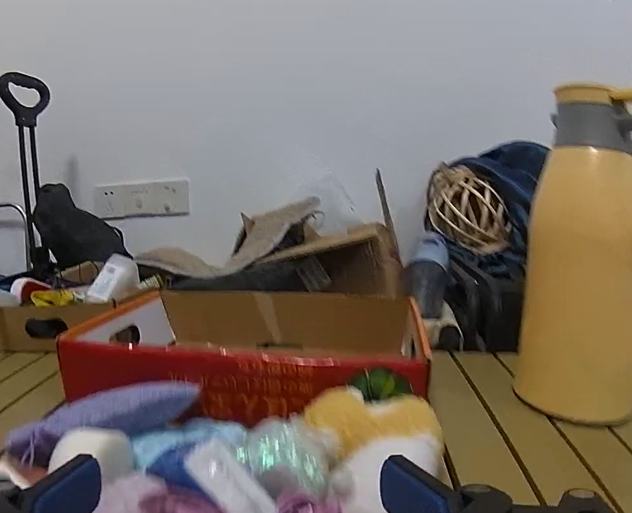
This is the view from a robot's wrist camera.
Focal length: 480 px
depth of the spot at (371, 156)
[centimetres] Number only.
114.2
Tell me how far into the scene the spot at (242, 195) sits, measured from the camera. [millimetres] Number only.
1168
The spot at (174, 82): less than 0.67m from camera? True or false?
false
